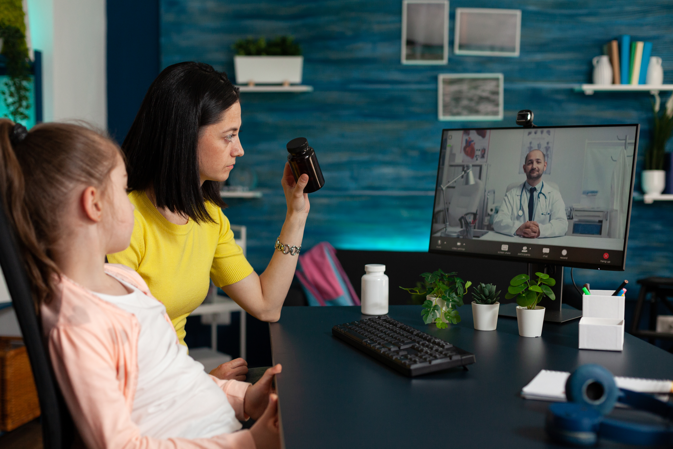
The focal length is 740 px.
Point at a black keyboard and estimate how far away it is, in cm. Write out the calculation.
Pixel: (402, 346)
Endpoints: (333, 327), (473, 362)
Span in pixels = sqrt((473 - 333)**2 + (362 - 327)**2) = 144 px
Actual span ~ 29.5 cm
Distance = focal length * actual span / span in pixels = 740 * 29.5 / 144 = 151.6 cm
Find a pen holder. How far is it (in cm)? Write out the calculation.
Pixel: (601, 321)
Endpoints: (601, 349), (603, 290)
Span in pixels = sqrt((603 - 601)**2 + (349 - 290)**2) = 59 px
Actual span ~ 13.1 cm
Distance = focal length * actual span / span in pixels = 740 * 13.1 / 59 = 164.3 cm
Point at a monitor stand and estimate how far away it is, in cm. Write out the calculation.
Pixel: (546, 301)
Endpoints: (500, 304), (581, 311)
Span in pixels = sqrt((581 - 500)**2 + (311 - 304)**2) = 81 px
Actual span ~ 21.0 cm
Distance = focal length * actual span / span in pixels = 740 * 21.0 / 81 = 191.9 cm
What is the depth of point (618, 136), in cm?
179.6
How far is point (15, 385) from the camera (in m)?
2.800
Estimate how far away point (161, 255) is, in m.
1.816
